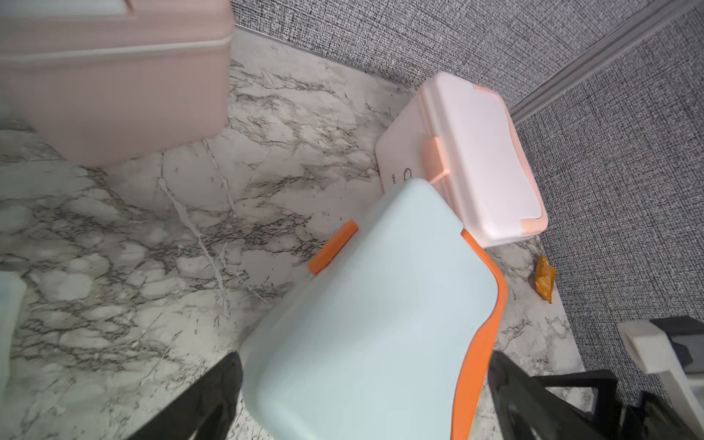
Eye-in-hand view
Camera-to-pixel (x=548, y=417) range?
That's 64 mm.

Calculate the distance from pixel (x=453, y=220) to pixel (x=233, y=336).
It comes to 243 mm.

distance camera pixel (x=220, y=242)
Approximately 269 mm.

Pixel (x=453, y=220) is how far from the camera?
That's 232 mm.

